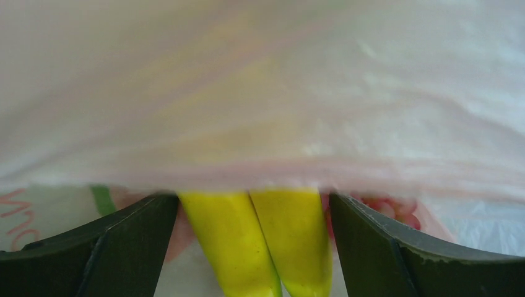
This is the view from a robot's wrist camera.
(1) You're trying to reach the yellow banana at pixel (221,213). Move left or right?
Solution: Left
